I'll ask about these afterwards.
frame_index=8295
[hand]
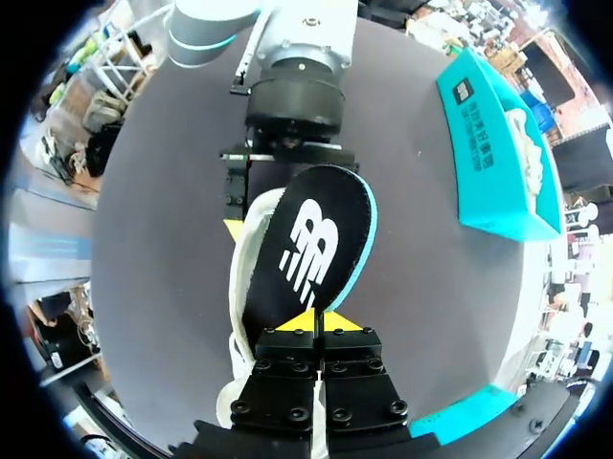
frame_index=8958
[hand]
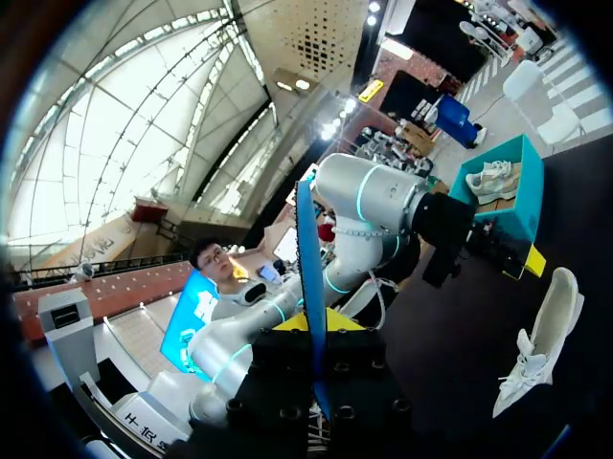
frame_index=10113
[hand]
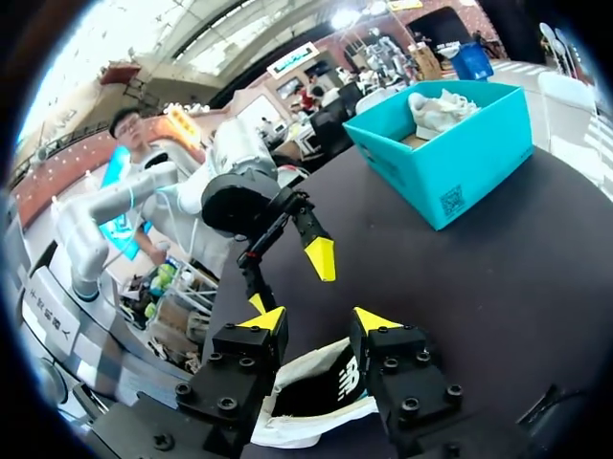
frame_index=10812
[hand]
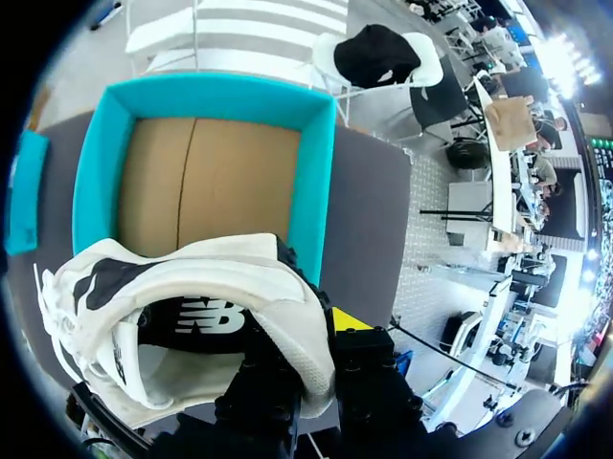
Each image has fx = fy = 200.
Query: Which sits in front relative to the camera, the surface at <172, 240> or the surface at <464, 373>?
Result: the surface at <172, 240>
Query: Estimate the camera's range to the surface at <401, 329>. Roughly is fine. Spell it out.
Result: one hundred thirty-eight centimetres
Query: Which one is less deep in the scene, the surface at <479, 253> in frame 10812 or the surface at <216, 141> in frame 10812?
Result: the surface at <216, 141> in frame 10812
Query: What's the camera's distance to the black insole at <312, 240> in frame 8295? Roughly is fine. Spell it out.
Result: twelve centimetres
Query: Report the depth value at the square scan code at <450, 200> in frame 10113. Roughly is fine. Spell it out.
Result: twenty-four centimetres
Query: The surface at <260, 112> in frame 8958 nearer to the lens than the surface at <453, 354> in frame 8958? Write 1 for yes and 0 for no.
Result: 0
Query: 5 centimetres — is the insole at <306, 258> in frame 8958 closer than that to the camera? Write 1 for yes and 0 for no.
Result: 0
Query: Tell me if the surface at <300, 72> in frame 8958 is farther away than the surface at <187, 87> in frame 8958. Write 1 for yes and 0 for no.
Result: 1
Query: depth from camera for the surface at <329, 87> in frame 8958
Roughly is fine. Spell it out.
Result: five hundred twenty-six centimetres
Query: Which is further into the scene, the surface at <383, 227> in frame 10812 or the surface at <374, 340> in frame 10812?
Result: the surface at <383, 227> in frame 10812
